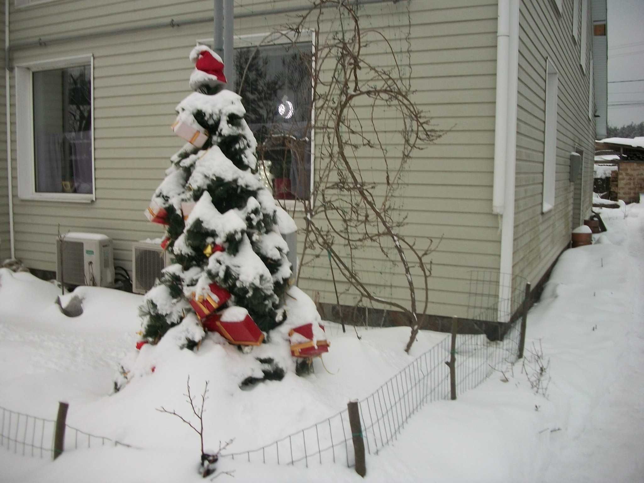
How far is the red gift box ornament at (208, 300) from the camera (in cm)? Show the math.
Edge pixels: (194, 311), (225, 289)
Real size ≈ 22.1 cm
Size in the image = √((225 - 194)² + (311 - 289)²) = 38 px
Focal length ≈ 560 px
Distance = focal length × real size / size in the image = 560 × 22.1 / 38 = 325.7 cm
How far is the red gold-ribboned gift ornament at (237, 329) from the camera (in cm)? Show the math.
Edge pixels: (211, 315), (260, 344)
Real size ≈ 33.4 cm
Size in the image = √((260 - 211)² + (344 - 315)²) = 57 px
Distance = focal length × real size / size in the image = 560 × 33.4 / 57 = 328.1 cm
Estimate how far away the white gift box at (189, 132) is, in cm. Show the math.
Edge pixels: (174, 122), (205, 142)
Real size ≈ 22.5 cm
Size in the image = √((205 - 174)² + (142 - 122)²) = 37 px
Distance = focal length × real size / size in the image = 560 × 22.5 / 37 = 340.5 cm
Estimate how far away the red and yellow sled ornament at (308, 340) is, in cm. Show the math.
Edge pixels: (289, 342), (328, 342)
Real size ≈ 24.6 cm
Size in the image = 328 - 289 = 39 px
Distance = focal length × real size / size in the image = 560 × 24.6 / 39 = 353.2 cm
